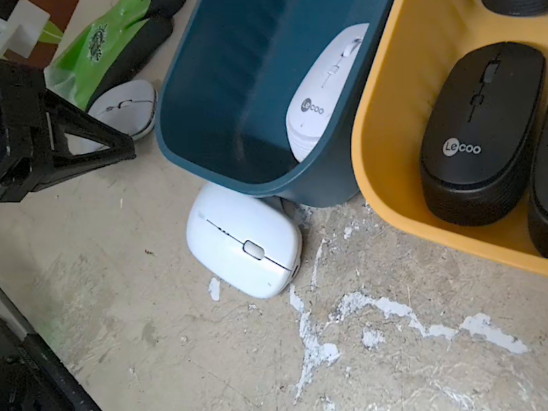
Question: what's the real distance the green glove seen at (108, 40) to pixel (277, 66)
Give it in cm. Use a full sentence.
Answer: The direct distance between the green glove seen at (108, 40) and pixel (277, 66) works out to 24.4 centimetres.

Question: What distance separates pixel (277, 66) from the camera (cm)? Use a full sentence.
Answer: Pixel (277, 66) has a depth from the camera of 37.3 centimetres.

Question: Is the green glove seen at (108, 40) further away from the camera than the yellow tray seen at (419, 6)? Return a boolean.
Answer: True

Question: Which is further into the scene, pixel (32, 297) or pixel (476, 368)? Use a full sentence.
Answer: Ranking pixel (32, 297) and pixel (476, 368) by depth, the farther comes out as pixel (32, 297).

